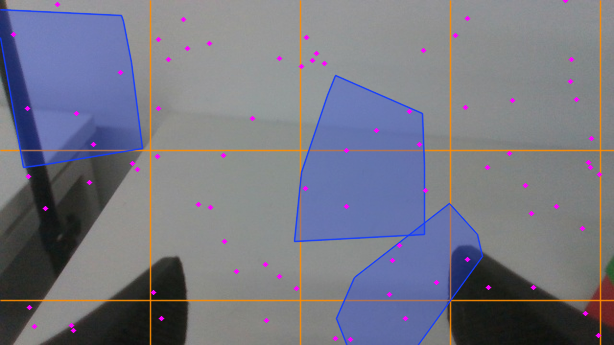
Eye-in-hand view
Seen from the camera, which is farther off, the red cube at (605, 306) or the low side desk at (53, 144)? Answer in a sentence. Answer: Depth comparison of the red cube at (605, 306) and the low side desk at (53, 144): the farther is the low side desk.
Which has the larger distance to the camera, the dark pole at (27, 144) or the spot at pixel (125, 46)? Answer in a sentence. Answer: Of the two, the dark pole at (27, 144) and the spot at pixel (125, 46), the farther is the spot at pixel (125, 46).
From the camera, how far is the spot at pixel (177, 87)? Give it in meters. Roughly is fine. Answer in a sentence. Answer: The range from the camera to the spot at pixel (177, 87) is 0.64 m.
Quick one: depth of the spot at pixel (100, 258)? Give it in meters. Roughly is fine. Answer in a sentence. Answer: In camera coordinates, the spot at pixel (100, 258) has a depth of 0.40 m.
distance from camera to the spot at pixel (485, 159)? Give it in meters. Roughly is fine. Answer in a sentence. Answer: From the viewpoint of this photo, the spot at pixel (485, 159) is 0.61 m away.
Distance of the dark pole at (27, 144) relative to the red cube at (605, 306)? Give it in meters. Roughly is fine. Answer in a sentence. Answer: The real-world distance between the red cube at (605, 306) and the dark pole at (27, 144) is approximately 0.53 m.
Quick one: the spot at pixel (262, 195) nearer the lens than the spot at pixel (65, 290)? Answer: No
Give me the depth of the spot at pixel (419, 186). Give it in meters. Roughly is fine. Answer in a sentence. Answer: The spot at pixel (419, 186) is at a depth of 0.55 m.
